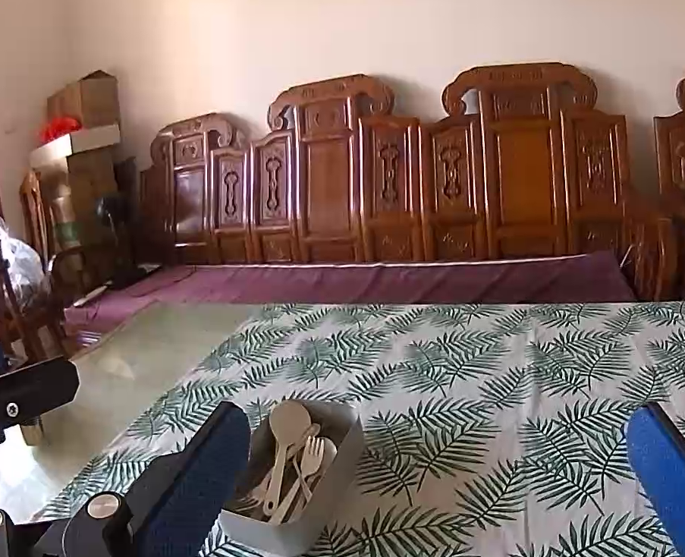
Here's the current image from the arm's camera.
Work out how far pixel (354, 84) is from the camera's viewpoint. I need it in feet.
5 ft.
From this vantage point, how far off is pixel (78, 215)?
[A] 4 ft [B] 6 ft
[B] 6 ft
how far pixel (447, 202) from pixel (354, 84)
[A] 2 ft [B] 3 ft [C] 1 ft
[A] 2 ft
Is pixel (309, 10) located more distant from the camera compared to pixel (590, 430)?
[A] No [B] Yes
[B] Yes
